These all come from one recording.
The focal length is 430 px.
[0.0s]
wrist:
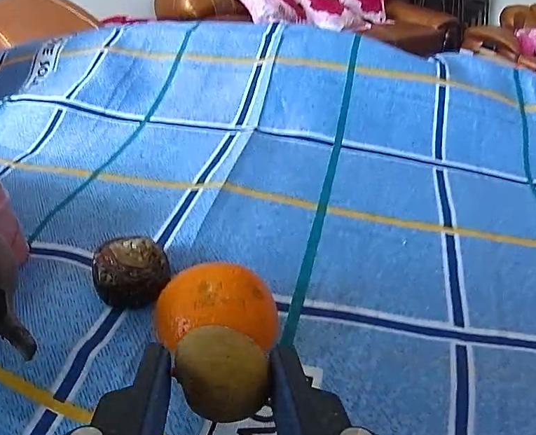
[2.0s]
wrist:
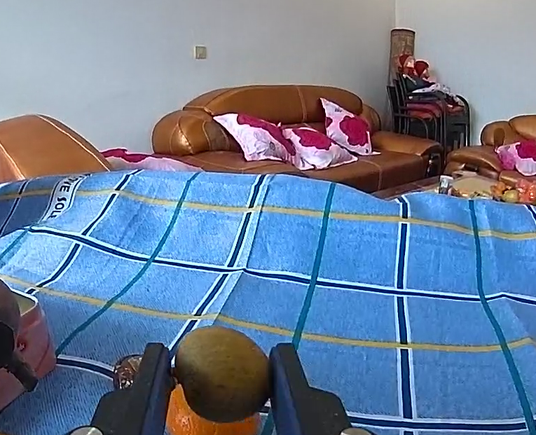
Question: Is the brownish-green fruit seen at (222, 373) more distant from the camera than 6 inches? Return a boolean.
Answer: false

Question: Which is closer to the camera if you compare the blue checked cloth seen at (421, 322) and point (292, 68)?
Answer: the blue checked cloth seen at (421, 322)

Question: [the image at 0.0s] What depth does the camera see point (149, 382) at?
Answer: 3.7 inches

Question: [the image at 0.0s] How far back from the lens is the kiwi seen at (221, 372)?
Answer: 4.1 inches

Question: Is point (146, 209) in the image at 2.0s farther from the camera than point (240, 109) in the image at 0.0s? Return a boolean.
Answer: true

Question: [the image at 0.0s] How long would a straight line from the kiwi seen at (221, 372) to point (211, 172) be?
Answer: 7.3 inches

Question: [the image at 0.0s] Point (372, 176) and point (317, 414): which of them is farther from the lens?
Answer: point (372, 176)

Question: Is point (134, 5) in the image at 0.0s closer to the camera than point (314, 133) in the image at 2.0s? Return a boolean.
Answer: true

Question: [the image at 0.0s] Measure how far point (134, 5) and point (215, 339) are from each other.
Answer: 101.9 inches

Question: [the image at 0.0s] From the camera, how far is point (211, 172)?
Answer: 10.8 inches

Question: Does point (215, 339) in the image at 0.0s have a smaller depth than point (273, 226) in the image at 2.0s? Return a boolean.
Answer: true

